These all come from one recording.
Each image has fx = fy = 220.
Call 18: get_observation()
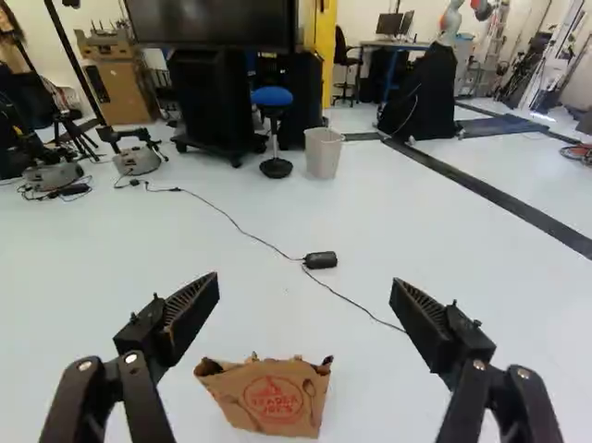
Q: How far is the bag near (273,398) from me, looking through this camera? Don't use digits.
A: sixty-five centimetres
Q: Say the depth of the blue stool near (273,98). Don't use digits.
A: one hundred fifty-two centimetres
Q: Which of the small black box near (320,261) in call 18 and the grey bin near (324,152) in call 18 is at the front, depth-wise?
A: the small black box
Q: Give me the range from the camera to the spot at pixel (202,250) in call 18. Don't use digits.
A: one hundred thirty-six centimetres
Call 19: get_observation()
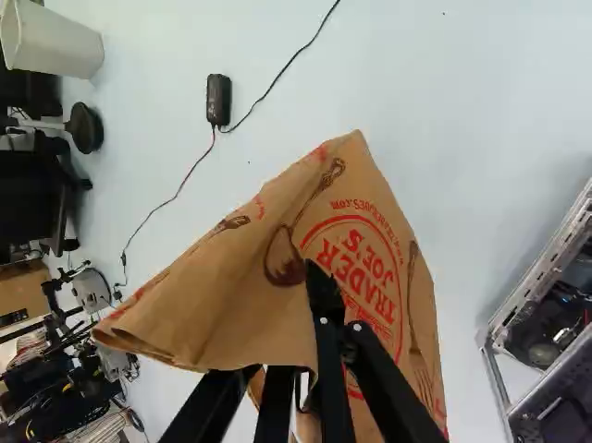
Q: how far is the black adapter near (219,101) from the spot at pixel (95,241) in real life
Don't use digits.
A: one hundred seventy-nine centimetres
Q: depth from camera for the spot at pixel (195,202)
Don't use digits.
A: one hundred twelve centimetres
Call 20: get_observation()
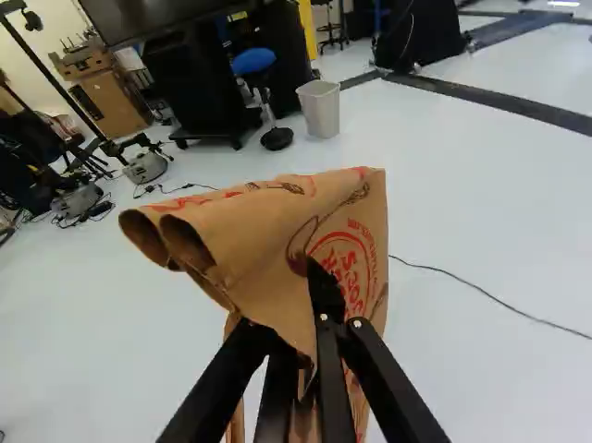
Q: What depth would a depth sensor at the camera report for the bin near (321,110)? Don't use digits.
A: one hundred seventy-eight centimetres
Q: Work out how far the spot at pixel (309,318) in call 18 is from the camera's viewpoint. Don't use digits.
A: one hundred five centimetres
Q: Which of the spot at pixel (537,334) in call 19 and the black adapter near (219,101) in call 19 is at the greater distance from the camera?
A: the black adapter near (219,101) in call 19
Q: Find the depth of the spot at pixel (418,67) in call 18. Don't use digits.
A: two hundred sixty centimetres
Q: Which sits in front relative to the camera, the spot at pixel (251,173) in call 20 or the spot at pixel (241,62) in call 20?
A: the spot at pixel (241,62) in call 20
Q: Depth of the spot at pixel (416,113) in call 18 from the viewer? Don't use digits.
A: two hundred eighty-two centimetres
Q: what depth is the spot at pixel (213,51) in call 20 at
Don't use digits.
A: one hundred seventy-four centimetres
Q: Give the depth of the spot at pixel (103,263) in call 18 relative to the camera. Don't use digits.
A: one hundred twenty-six centimetres
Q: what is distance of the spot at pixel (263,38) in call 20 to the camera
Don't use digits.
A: one hundred ninety-seven centimetres
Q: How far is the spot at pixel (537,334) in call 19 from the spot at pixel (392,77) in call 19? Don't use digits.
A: seventy-three centimetres
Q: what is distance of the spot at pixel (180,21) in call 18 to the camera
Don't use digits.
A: one hundred seventy-four centimetres
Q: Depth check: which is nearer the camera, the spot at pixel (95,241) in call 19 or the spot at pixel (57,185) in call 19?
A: the spot at pixel (57,185) in call 19
